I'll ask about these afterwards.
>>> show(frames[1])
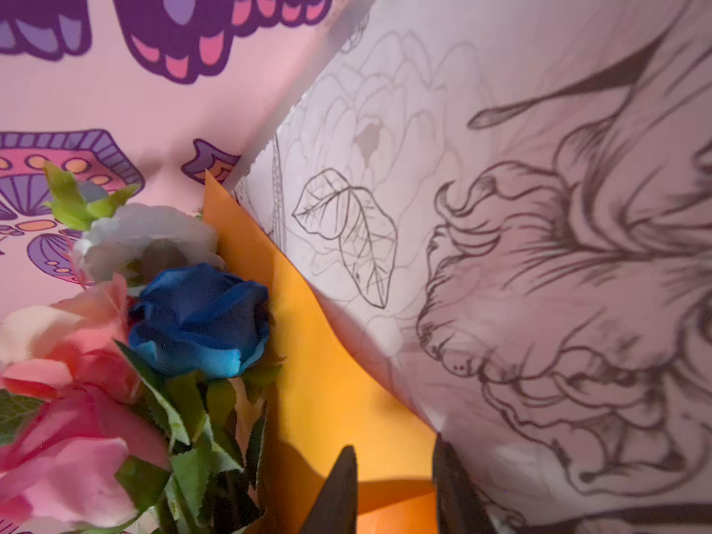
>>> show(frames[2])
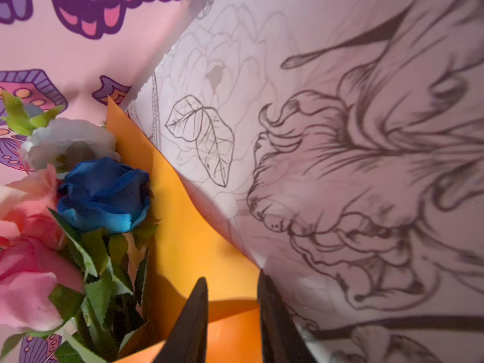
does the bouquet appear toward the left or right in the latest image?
left

